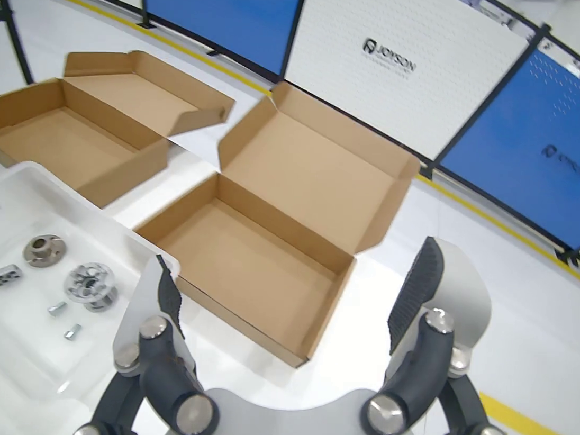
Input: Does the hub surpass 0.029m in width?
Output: Yes
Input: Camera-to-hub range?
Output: Roughly 0.326m
